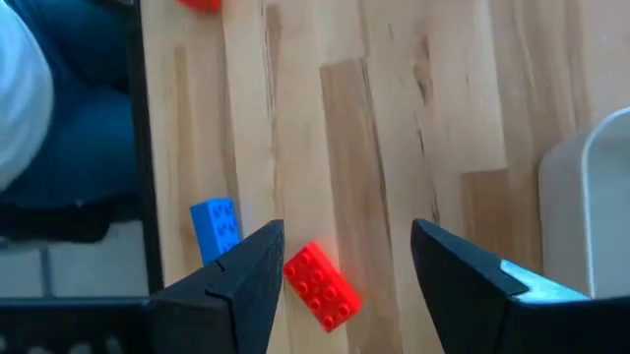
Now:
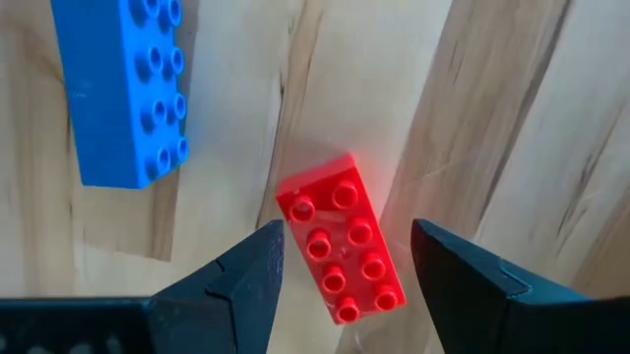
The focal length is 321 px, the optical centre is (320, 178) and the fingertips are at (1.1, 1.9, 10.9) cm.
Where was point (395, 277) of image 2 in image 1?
[343, 296]
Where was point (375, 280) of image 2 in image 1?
[332, 300]
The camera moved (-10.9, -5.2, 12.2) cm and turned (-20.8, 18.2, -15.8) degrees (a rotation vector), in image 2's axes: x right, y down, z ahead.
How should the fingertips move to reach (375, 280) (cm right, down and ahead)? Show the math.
Match in image 1: (332, 300)
Lens distortion: small
Without the rotation = (332, 300) rotated by (20.8, -18.2, 15.8) degrees = (213, 166)
Disparity in x = 213 − 375 = -162 px
Pixels from centre = 213 − 320 = -107 px
Depth = (focal length × move right − pixels from centre × move ahead) / disparity = (321 × (-10.9) − (-107) × 12.2) / (-162) = (-3498.9 − (-1305.4)) / (-162) = -2193.5 / (-162) = 13.5 cm
Right of the camera = (x − centre x) × depth / focal length = (375 − 320) × 13.5 / 321 = 2.3 cm
Down from the camera = (y − centre y) × depth / focal length = (280 − 178) × 13.5 / 321 = 4.3 cm
Offset = (right, down, depth) − fingertips = (2.3, 4.3, 13.5) − (1.1, 1.9, 10.9) = (1.2, 2.4, 2.6) cm
Between the fingers? no
